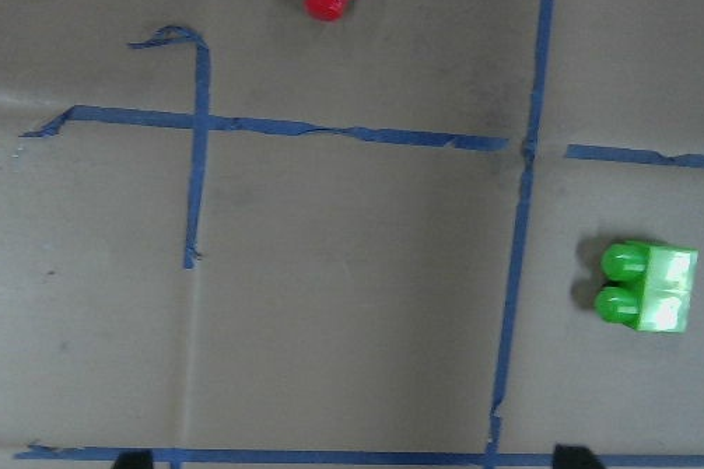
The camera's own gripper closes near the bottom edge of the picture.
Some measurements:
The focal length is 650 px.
[request] How far should the hand move laterally to line up with the green block?
A. left by 9 inches
B. right by 9 inches
[reply] B. right by 9 inches
[request] how far is the green block in front of gripper along the direction its pointing
A. 6 inches
B. 41 inches
C. 22 inches
D. 12 inches
[reply] D. 12 inches
